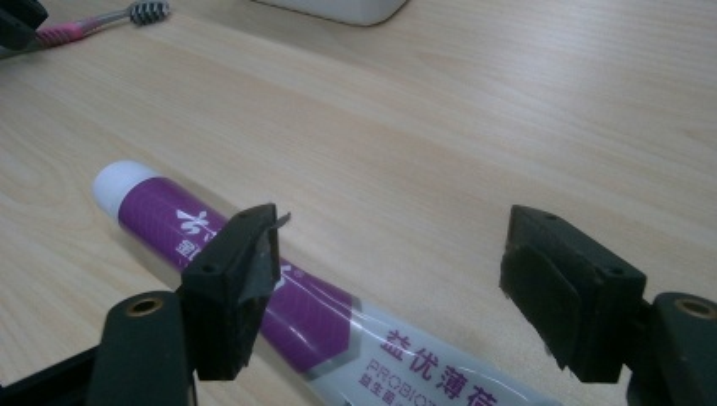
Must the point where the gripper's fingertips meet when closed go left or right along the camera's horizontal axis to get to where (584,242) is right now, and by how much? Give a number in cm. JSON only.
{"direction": "right", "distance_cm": 3.8}

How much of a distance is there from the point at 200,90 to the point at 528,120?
0.201 meters

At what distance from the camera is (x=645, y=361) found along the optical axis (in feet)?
0.210

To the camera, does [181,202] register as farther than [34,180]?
No

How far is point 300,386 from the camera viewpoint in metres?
0.133

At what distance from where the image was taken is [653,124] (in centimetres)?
18.6

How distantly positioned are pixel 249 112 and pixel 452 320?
164 mm

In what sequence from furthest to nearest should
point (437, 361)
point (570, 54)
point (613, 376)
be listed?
point (570, 54) > point (437, 361) > point (613, 376)

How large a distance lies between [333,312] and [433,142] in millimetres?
108

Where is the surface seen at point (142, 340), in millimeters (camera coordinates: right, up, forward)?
(-32, -20, 54)

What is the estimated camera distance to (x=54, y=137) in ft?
0.747

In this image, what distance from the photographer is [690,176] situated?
0.167 m

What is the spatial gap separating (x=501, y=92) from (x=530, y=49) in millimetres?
45

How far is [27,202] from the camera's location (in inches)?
7.85

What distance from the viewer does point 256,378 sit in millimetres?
136

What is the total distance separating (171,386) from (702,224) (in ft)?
0.658

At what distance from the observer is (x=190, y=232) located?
141 millimetres

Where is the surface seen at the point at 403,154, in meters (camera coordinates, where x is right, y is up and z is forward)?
(0.024, 0.025, 0.191)

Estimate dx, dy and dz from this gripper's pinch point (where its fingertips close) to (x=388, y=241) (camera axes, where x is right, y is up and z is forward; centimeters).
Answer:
(0.5, -1.1, 5.2)

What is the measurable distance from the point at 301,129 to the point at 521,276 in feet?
0.496

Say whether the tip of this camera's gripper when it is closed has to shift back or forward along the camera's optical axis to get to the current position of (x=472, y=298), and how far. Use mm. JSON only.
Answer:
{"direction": "forward", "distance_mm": 33}

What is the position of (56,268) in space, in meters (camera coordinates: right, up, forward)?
(-0.143, -0.031, 0.173)

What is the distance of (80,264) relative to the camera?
173mm

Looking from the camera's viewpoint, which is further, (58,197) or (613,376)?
(58,197)

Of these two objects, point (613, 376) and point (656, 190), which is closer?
point (613, 376)

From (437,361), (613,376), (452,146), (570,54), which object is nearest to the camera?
(613,376)

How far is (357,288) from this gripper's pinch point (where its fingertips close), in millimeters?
51
